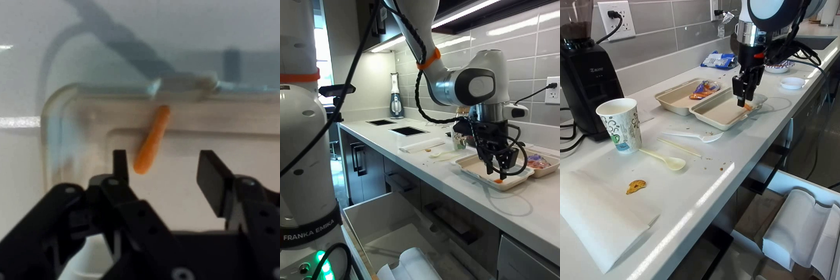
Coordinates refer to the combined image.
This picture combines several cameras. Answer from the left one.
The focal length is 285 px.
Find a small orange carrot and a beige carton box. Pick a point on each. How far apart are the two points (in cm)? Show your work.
Small orange carrot: at (152, 139), depth ≈ 17.6 cm
Beige carton box: at (251, 167), depth ≈ 18.9 cm
Difference across the image ≈ 7.0 cm
Depth difference = 18.9 − 17.6 = 1.3 cm
Total distance = √(difference across the image² + depth difference²) = √(7.0² + 1.3²) = 7.1 cm
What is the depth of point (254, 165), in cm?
18.8
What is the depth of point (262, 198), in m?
0.12
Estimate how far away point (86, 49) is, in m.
0.16
